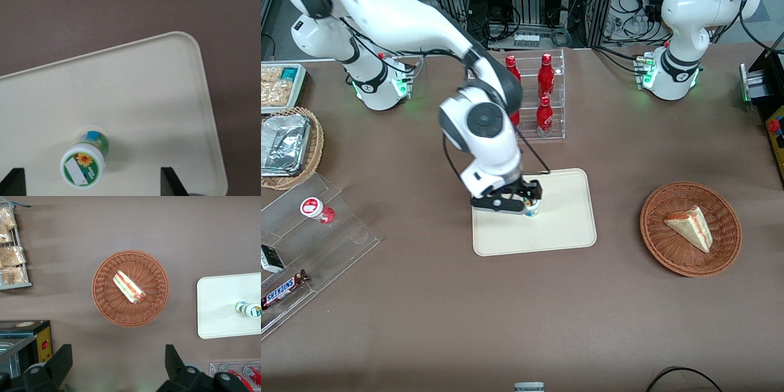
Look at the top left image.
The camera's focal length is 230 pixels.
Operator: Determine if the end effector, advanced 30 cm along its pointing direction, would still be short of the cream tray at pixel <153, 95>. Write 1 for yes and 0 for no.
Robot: 0
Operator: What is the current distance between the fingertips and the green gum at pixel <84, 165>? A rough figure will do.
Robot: About 14 cm
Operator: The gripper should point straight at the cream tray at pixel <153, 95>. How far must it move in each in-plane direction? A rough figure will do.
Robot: Right 8 cm, up 2 cm
